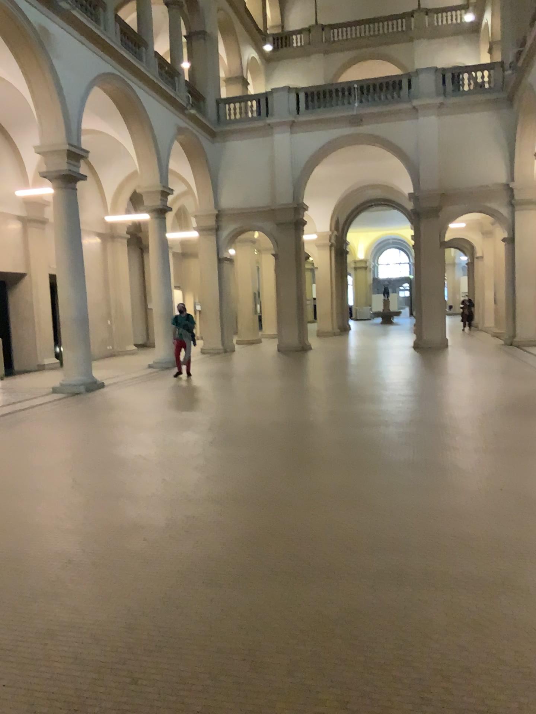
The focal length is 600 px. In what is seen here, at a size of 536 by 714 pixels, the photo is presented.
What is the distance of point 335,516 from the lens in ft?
13.9

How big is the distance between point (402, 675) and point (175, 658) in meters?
0.97

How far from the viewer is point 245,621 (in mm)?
2879

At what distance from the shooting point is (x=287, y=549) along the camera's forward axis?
370 cm

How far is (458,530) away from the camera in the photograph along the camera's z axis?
3.89m

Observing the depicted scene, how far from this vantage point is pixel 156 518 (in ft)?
14.2

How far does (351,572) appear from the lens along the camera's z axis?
132 inches

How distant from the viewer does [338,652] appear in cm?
260

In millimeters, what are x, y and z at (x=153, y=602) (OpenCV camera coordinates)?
(-592, 1324, 3109)

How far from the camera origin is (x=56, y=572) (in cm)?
353

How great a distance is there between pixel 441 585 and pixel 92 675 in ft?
5.86

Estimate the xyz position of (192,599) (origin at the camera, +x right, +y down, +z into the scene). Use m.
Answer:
(-0.39, 1.31, 3.12)

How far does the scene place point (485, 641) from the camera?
264 cm

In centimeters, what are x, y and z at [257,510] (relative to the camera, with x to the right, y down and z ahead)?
(-7, 120, 441)
